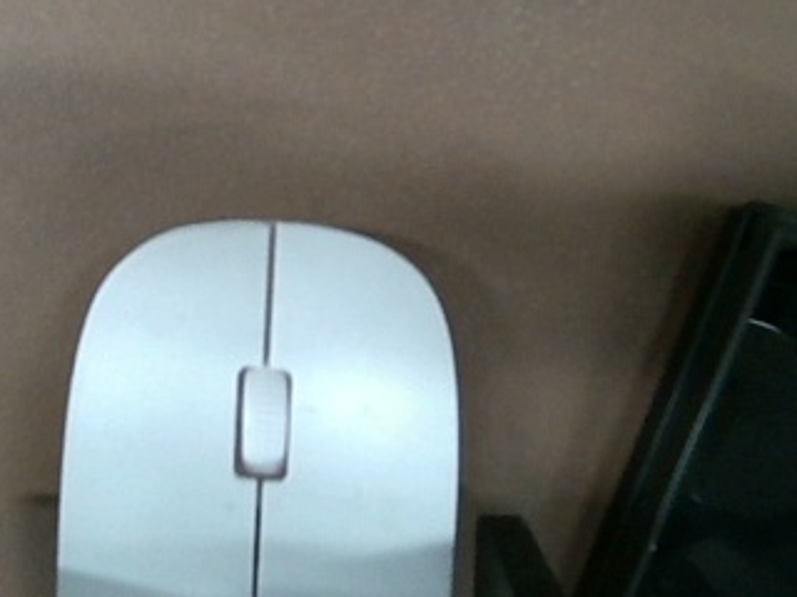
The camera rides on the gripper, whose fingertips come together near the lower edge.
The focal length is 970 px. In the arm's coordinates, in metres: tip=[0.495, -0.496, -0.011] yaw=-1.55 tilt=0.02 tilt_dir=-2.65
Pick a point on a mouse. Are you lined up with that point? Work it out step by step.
Mouse: pixel (257, 501)
Spot straight below the gripper: (231, 589)
Offset right in the image ≈ 0.006 m
Offset up in the image ≈ 0.028 m
Image right, in the arm's axes = (cos(yaw), sin(yaw)) = (cos(-1.55), sin(-1.55)) = (0.021, -1.000)
Image up, in the arm's axes = (-sin(yaw), cos(yaw)) = (1.000, 0.021)
Move = offset right × image right + offset up × image up = 0.006 × (0.021, -1.000) + 0.028 × (1.000, 0.021) = (0.028, -0.005) m
Target = tip + move = (0.495, -0.496) + (0.028, -0.005) = (0.523, -0.501) m
Distance to move = √(0.028² + (-0.005)²) = 0.028 m
Lined up (within 0.02 m)? 0.028 ≥ 0.02, so no
